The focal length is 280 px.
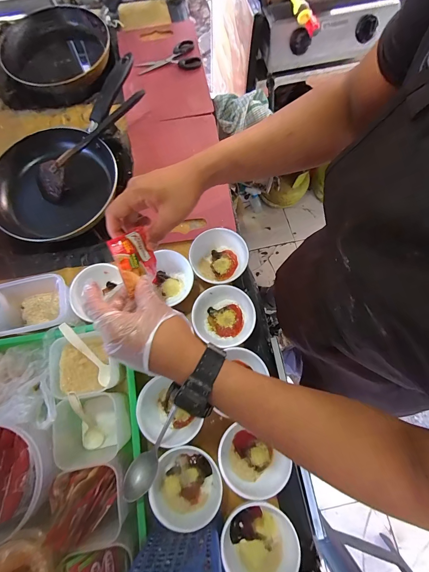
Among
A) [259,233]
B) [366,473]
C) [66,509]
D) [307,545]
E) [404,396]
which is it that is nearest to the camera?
[366,473]

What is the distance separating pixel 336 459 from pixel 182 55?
78.3cm

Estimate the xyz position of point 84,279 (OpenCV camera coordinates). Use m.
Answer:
(-0.211, -0.010, 0.444)

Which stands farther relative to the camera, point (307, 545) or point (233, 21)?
point (233, 21)

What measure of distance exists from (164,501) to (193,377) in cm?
21.9

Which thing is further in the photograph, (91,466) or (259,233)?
(259,233)

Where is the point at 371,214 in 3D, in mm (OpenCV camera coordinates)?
(140, -64, 256)

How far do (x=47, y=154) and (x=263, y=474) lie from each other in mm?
667

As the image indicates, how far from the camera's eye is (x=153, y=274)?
39.9 centimetres

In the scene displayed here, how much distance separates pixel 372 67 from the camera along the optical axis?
354 millimetres

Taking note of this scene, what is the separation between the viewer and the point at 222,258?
481 mm

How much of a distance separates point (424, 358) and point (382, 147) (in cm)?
17.6

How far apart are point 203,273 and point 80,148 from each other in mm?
326

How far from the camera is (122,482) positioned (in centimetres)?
34.4

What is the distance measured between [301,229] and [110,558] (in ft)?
4.80

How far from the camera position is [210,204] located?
52.2 centimetres

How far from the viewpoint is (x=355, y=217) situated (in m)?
0.27

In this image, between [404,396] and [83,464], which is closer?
[83,464]

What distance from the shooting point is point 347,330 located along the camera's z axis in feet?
1.18

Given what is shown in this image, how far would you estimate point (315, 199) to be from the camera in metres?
1.52

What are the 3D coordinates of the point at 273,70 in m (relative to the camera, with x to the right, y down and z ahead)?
(0.169, -0.625, 0.823)

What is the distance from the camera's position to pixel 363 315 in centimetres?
30.1

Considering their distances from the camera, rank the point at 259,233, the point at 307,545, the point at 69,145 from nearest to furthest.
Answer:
1. the point at 307,545
2. the point at 69,145
3. the point at 259,233
